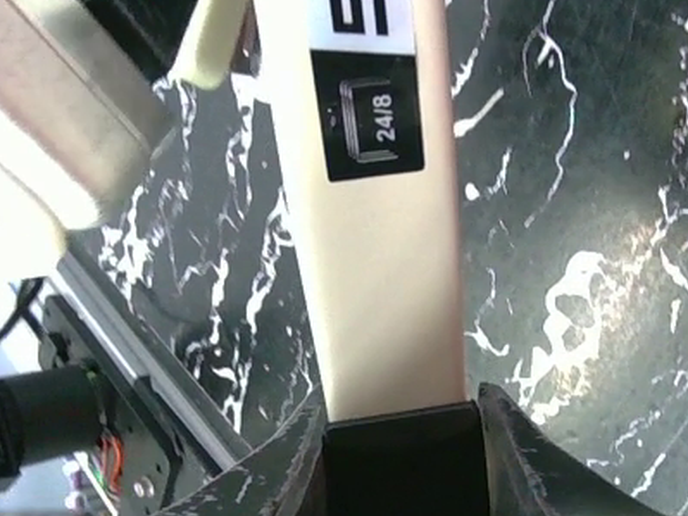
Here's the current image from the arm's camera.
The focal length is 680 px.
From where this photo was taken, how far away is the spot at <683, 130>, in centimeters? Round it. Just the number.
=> 20
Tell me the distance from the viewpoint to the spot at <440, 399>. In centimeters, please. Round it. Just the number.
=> 12
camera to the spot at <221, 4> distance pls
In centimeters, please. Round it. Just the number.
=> 30
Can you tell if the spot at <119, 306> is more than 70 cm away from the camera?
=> no
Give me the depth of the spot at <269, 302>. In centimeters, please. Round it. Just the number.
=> 36
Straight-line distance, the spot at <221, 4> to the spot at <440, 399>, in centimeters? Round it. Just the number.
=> 23
